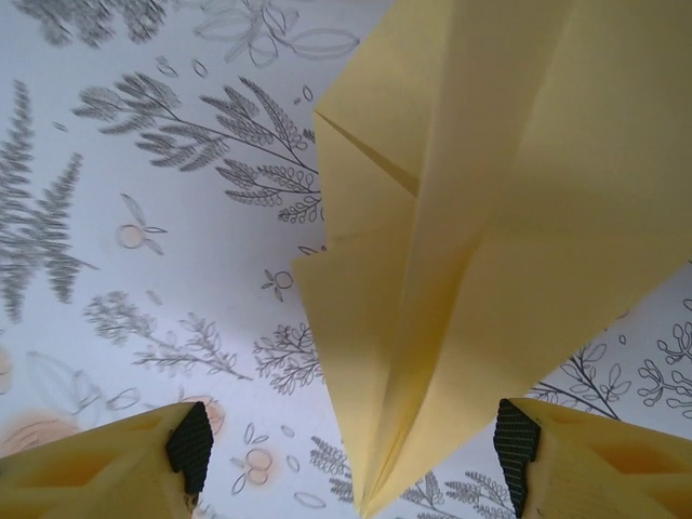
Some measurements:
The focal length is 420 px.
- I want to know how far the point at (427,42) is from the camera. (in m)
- 0.127 m
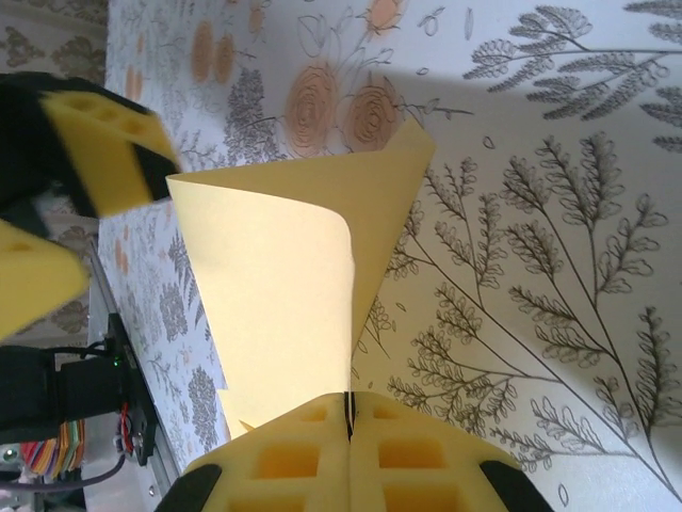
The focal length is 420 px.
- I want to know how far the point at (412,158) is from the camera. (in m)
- 0.132 m
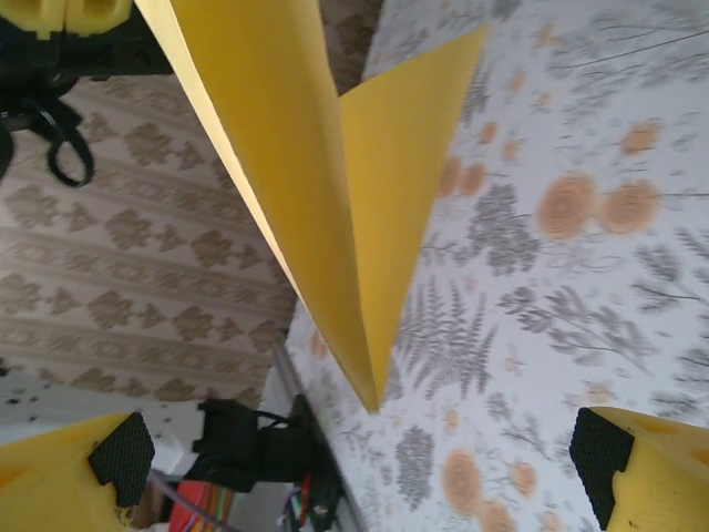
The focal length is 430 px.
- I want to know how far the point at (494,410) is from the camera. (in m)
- 0.280 m
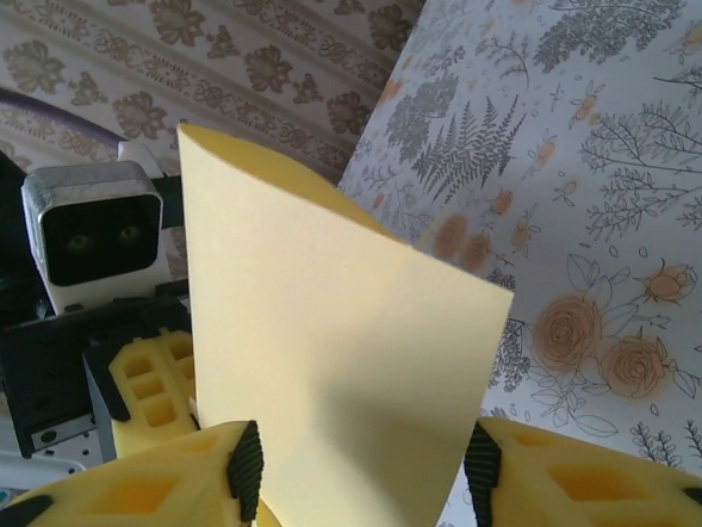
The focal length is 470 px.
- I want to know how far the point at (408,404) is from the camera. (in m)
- 0.087 m
